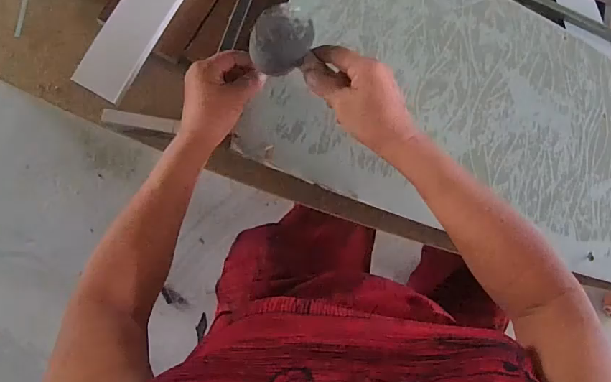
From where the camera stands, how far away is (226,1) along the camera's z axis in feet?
1.741

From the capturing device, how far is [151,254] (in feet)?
1.271

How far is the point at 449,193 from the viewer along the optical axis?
36.3 cm

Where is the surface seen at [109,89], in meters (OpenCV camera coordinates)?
(-0.233, -0.112, 0.476)

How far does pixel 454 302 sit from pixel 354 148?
341 mm

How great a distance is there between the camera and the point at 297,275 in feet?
1.691

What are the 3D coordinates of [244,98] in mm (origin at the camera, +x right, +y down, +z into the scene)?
(-64, -97, 457)

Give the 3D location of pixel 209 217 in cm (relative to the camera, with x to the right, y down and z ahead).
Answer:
(-24.1, 7.2, 110.1)

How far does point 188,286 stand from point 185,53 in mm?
655

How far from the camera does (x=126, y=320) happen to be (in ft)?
1.094

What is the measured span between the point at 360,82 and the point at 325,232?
0.255 meters

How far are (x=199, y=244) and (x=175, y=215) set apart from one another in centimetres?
66.8

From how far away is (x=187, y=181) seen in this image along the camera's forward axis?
1.376ft

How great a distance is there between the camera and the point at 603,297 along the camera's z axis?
118.1 centimetres

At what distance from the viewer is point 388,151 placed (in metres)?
0.373

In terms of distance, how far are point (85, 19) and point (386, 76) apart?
415 millimetres

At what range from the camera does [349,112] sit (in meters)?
0.377
